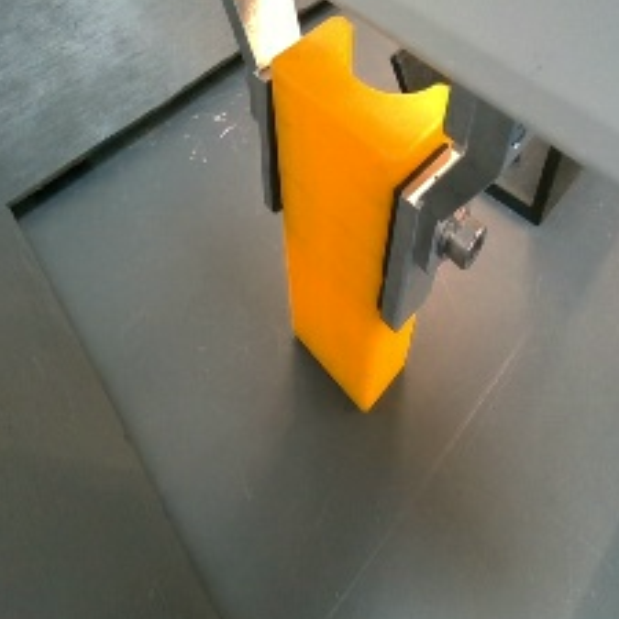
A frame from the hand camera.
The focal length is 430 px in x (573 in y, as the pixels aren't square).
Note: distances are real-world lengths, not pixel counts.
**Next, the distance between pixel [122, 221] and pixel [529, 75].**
around 24.1 centimeters

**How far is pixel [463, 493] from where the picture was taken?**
around 16.4 centimeters

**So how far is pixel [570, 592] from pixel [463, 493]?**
around 4.2 centimeters

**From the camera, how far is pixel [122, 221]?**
around 25.6 centimeters

